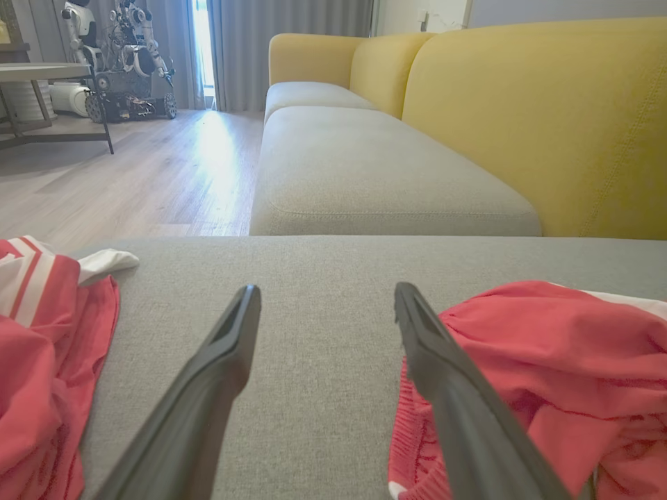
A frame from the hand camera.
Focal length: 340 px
Estimate the distance that separates pixel (640, 358) and pixel (171, 84). [centimeters] Round it. Answer in JSON.

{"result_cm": 356}

How far away from the viewer does pixel (640, 358) sit? [centimeters] Round it. Answer in JSON.

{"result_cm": 18}

What's the camera's distance to pixel (629, 321)? [centimeters] Round it. Answer in JSON.

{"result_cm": 19}

